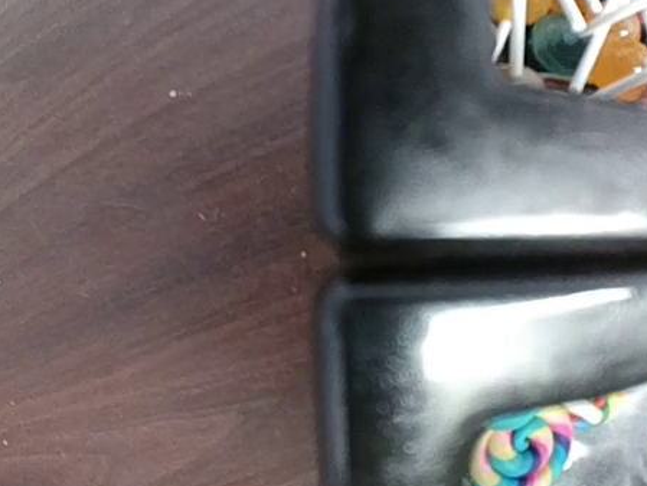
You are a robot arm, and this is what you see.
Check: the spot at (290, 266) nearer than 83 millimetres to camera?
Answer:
No
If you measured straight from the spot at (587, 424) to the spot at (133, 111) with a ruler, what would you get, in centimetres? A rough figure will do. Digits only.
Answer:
21
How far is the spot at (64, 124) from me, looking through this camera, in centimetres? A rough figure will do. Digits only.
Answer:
21
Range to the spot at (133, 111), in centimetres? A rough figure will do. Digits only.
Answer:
20
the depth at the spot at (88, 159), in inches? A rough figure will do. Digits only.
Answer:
8
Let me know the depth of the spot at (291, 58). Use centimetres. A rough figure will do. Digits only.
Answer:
19
